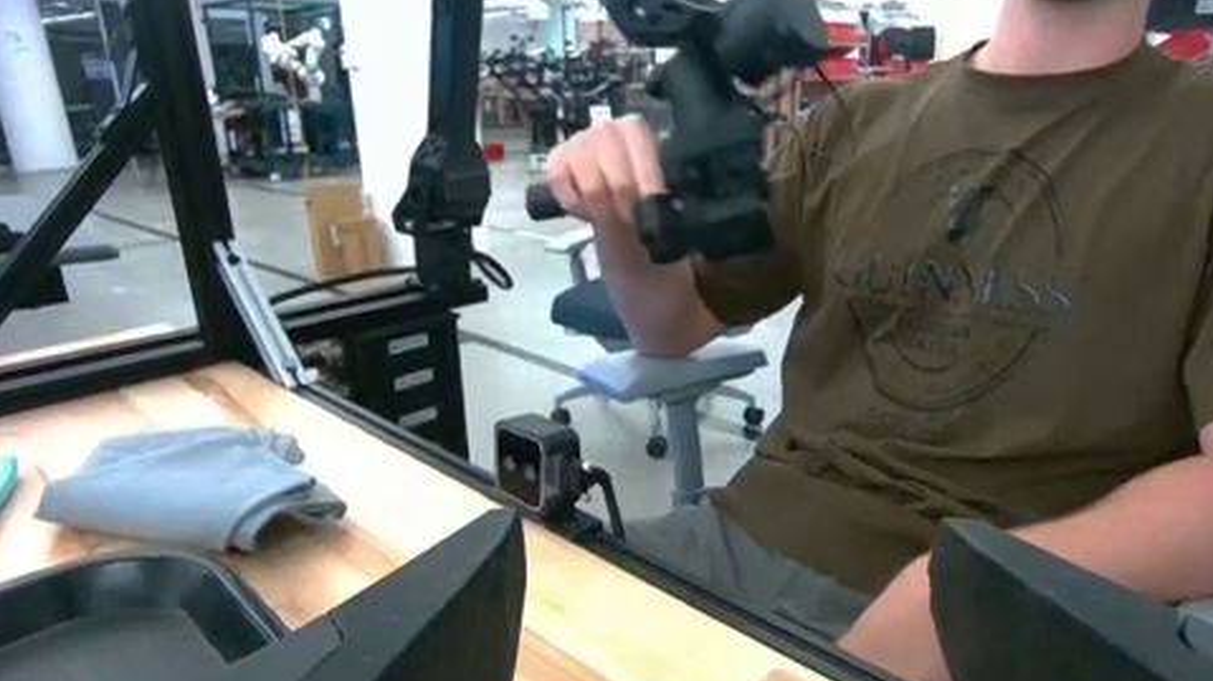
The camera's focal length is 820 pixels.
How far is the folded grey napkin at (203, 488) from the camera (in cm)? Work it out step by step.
Actual size ≈ 16.2 cm
Edges: (46, 488), (327, 488)
Size in pixels = 327 − 46 = 281 px
Depth = focal length × actual size ÷ size in pixels = 820 × 16.2 ÷ 281 = 47.3 cm
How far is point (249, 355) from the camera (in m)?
0.746
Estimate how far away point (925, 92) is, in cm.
61.8
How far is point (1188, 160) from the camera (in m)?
0.505
